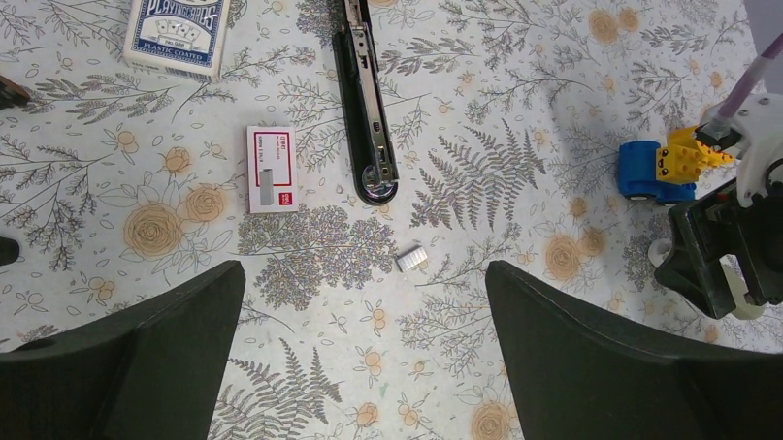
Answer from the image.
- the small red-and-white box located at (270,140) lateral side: left
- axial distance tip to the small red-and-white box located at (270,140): 6.6 inches
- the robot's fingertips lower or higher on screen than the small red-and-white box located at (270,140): lower
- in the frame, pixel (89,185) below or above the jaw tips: above
